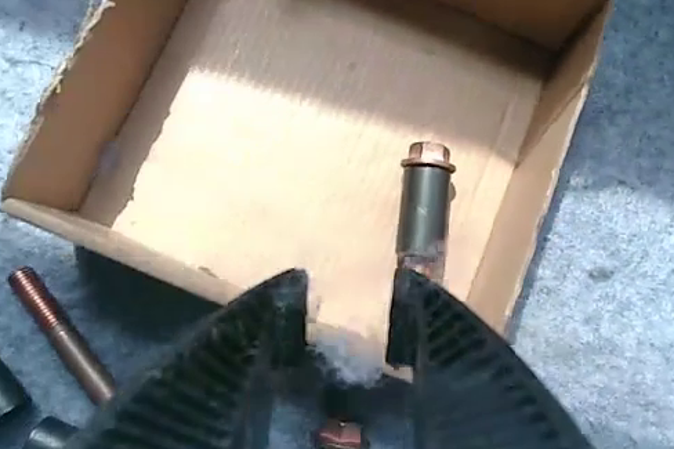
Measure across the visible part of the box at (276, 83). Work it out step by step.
Physical span: about 15.8 cm
Endpoints: (97, 11), (550, 194)
Apparent span = sqrt((550 - 97)^2 + (194 - 11)^2) = 489 px
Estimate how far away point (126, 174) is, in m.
0.242
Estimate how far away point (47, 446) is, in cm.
20.9
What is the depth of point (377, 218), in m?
0.244
